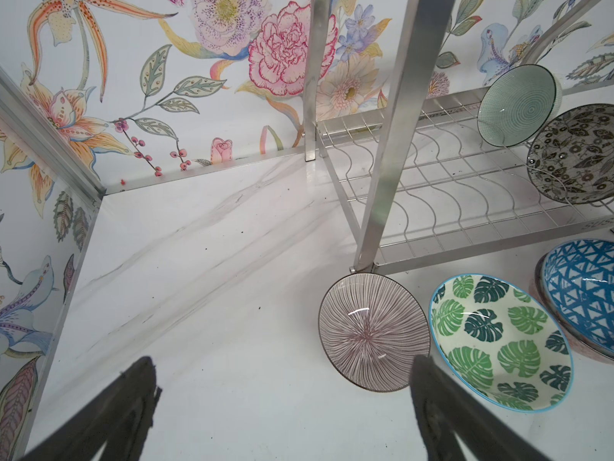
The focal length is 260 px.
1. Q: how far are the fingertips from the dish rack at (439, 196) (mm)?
430mm from the fingertips.
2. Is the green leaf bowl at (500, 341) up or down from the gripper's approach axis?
Move down.
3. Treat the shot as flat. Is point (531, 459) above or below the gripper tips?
In the shot, point (531, 459) is below the gripper tips.
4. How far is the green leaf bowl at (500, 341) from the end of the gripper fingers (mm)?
Estimated at 325mm.
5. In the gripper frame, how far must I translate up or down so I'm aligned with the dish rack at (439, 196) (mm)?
Go 64mm down.
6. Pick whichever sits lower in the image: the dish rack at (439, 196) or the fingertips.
In the image, the fingertips appear lower than the dish rack at (439, 196).
